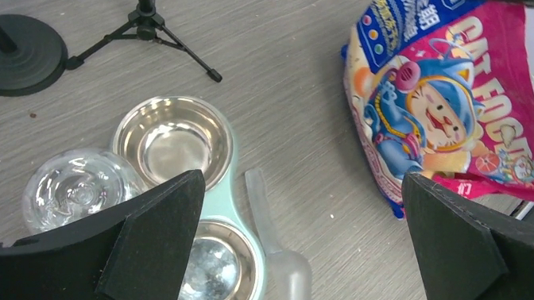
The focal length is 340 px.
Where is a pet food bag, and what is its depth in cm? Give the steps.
Position in the image: (438, 78)
Edges: (352, 112), (527, 66)
Span in pixels = sqrt((527 - 352)**2 + (112 - 66)**2) = 181 px
Real span ~ 20.3 cm
Distance from the camera = focal length * real span / span in pixels = 340 * 20.3 / 181 = 38.1 cm
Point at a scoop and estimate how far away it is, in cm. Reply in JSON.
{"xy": [288, 263], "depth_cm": 41.6}
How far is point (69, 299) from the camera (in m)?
0.066
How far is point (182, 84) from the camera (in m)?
0.491
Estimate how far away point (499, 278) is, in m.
0.075
